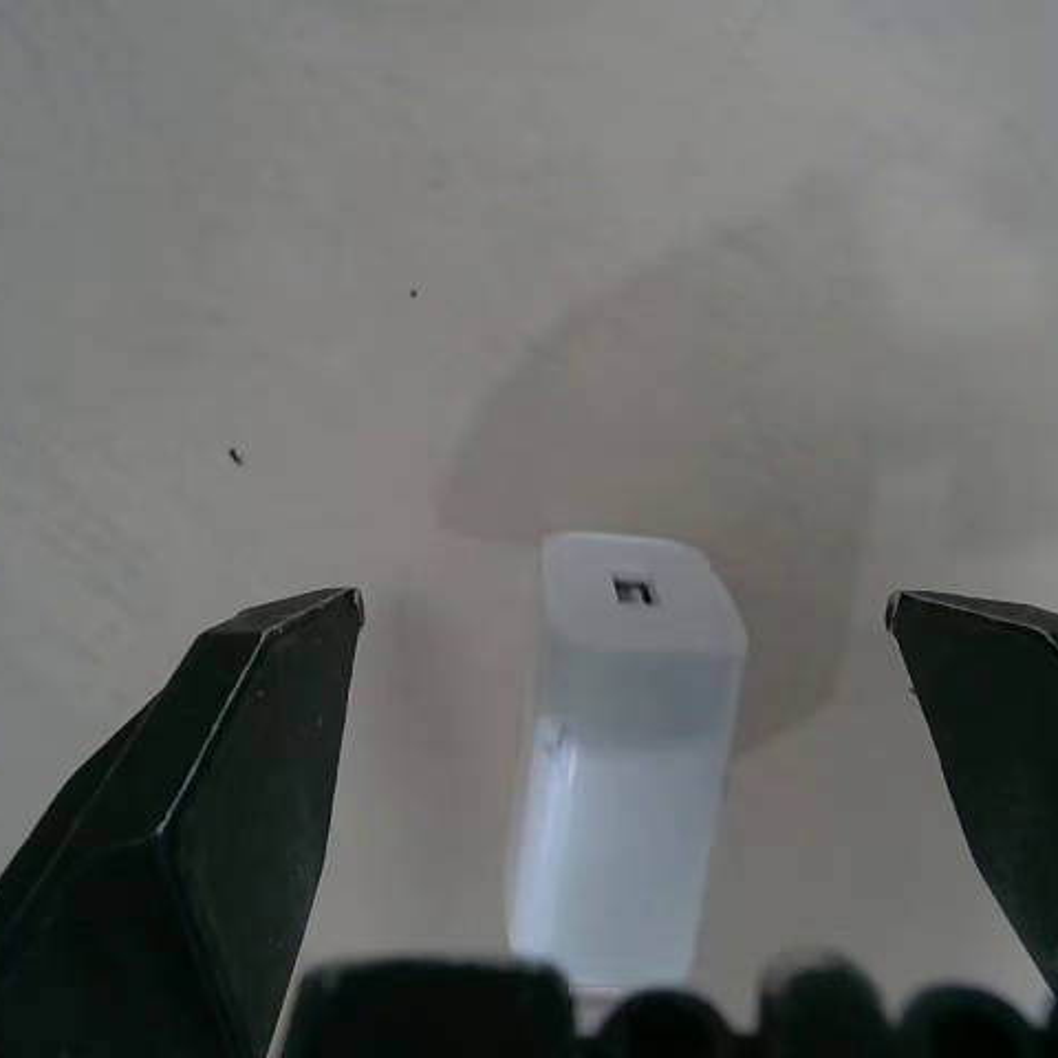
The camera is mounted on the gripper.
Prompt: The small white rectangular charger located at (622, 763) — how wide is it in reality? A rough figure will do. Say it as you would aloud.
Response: Two centimetres

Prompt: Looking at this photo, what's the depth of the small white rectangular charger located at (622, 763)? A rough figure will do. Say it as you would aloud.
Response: Ten centimetres

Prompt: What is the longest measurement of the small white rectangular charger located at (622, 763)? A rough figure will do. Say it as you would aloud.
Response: Six centimetres

